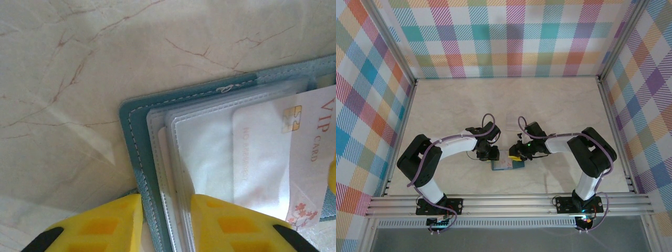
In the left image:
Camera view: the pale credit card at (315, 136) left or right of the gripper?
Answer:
right
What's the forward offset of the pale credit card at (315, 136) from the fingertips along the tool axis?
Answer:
0.017 meters
